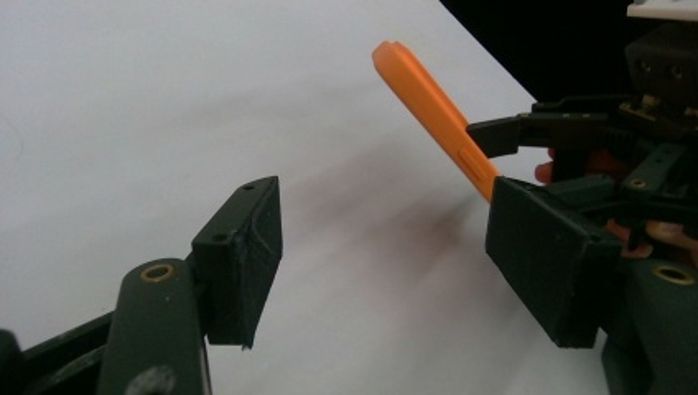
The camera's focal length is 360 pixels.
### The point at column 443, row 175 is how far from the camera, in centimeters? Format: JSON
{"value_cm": 30.3}

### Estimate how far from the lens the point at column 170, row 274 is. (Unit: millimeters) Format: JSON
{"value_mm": 70}

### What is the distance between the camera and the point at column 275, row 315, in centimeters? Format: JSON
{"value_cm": 18.7}

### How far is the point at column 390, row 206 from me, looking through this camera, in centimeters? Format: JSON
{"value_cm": 25.9}

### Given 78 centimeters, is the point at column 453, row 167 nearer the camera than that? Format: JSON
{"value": true}

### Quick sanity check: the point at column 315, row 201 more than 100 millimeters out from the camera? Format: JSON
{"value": true}

